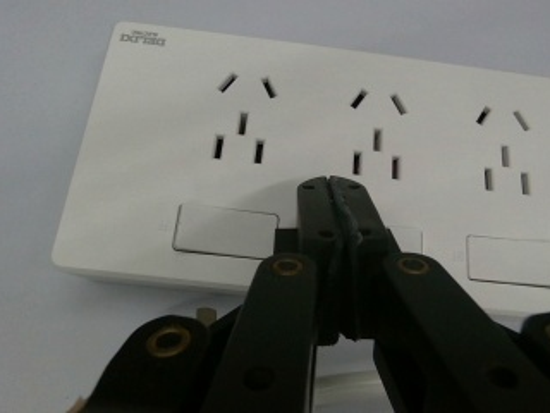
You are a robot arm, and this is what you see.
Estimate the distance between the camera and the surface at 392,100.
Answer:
12.7 centimetres
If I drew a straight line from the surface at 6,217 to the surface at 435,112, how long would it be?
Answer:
15.4 centimetres
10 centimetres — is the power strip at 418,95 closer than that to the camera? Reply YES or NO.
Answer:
NO
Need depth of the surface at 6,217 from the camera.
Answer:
13.8 centimetres
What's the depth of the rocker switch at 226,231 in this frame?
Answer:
11.1 centimetres
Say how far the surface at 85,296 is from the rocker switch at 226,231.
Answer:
5.8 centimetres
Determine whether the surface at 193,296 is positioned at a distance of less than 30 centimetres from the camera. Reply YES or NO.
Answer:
YES
